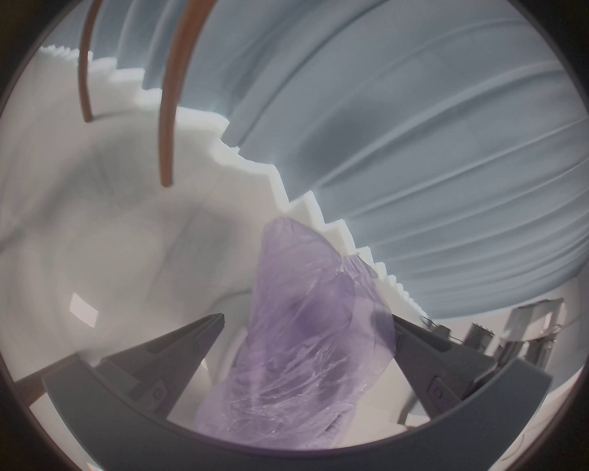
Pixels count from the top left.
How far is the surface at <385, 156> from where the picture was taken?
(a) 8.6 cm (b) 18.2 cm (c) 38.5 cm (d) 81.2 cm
(c)
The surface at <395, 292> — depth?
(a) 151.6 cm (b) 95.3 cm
(b)
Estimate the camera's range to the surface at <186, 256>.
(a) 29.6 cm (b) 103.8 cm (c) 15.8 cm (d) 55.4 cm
(a)
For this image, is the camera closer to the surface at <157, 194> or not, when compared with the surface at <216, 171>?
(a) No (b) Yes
(b)
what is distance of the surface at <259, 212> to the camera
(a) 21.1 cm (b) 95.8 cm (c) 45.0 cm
(c)
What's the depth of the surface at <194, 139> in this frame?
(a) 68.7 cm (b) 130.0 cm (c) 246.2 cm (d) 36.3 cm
(d)
